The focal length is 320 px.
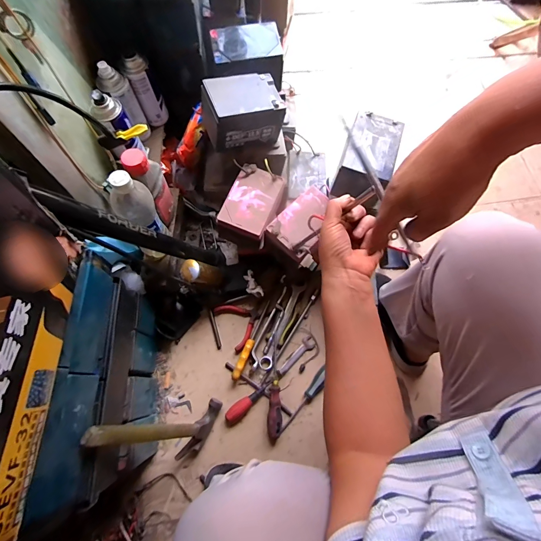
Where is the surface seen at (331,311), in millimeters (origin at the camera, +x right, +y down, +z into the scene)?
(75, 50, 386)

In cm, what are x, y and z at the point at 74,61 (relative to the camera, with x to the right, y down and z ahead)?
(-33.4, -35.7, 53.7)

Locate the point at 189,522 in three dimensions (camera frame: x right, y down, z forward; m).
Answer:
(-0.069, 0.214, 0.268)

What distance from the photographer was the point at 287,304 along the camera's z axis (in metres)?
0.763

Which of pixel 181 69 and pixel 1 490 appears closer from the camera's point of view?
pixel 1 490

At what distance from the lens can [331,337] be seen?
1.252 ft

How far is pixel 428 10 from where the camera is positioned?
1.270 m

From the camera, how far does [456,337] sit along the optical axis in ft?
1.323

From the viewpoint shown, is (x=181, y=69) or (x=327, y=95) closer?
(x=181, y=69)

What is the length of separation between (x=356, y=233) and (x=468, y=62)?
3.798 ft

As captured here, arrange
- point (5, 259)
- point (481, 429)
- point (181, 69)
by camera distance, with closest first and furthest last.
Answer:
1. point (5, 259)
2. point (481, 429)
3. point (181, 69)

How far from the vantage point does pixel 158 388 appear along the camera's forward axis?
0.690m

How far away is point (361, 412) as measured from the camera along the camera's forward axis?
33.9cm

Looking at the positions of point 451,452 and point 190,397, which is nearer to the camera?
point 451,452

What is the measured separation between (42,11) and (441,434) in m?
0.720

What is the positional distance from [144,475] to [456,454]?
0.610 m

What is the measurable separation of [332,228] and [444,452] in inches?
10.09

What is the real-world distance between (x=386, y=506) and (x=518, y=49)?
1.649 m

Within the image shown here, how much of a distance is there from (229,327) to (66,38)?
616 mm

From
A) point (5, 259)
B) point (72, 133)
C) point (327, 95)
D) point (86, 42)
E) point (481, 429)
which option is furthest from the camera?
point (327, 95)

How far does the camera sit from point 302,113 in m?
1.234

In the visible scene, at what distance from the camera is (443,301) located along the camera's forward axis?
399 millimetres

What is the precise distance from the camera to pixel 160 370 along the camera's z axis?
0.707 m
